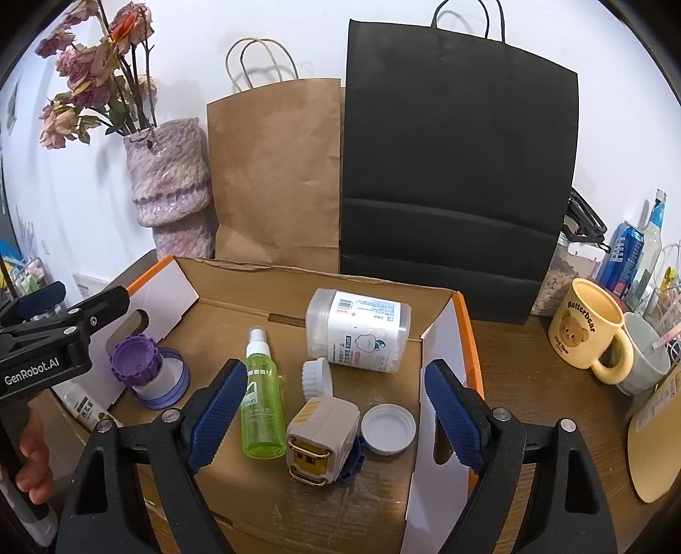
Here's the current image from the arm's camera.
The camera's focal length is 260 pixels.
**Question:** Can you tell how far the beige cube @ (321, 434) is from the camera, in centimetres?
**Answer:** 12.6 centimeters

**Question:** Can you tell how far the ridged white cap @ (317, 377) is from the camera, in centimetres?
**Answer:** 18.1 centimeters

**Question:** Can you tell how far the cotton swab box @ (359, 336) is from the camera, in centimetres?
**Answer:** 20.0 centimeters

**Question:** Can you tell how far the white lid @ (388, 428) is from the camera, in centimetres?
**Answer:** 16.9 centimeters

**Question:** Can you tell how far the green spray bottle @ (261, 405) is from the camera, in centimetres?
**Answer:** 16.6 centimeters

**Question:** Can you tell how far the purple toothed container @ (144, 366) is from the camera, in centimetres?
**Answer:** 16.9 centimeters

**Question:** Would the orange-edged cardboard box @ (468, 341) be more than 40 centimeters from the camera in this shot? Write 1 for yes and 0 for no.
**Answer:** 0

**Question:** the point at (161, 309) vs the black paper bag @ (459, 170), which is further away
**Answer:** The point at (161, 309)

